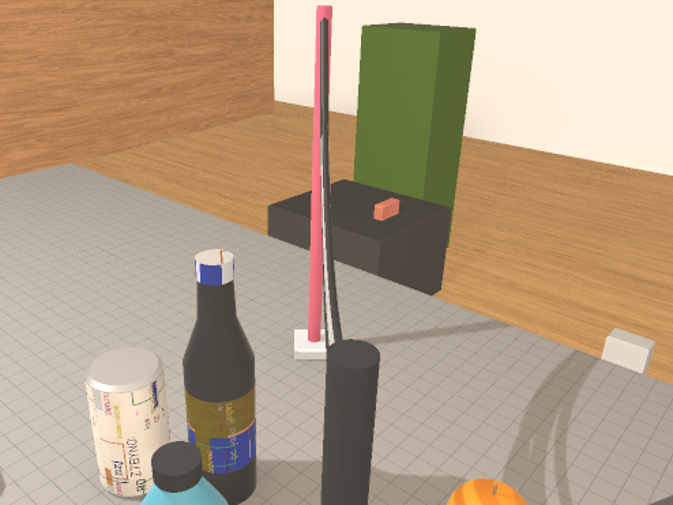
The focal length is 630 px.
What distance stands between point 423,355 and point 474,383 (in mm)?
76

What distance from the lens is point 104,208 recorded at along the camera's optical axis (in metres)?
1.22

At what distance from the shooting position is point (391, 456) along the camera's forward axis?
621 mm

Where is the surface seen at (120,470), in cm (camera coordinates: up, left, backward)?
(-19.1, 18.9, -53.6)

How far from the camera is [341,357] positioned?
1.071 feet

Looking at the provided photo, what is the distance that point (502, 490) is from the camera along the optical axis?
502 mm

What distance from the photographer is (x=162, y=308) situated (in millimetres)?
870

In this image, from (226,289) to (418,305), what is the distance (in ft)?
1.56

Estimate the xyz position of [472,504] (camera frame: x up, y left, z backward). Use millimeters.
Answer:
(-197, -105, -492)

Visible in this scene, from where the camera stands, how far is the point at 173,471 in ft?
1.19

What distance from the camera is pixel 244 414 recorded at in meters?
0.52

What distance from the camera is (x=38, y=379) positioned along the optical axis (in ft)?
2.32

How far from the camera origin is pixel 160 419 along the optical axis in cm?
53.9

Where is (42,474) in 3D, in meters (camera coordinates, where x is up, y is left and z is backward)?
(-0.209, 0.276, -0.572)

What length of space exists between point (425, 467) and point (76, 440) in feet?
1.14
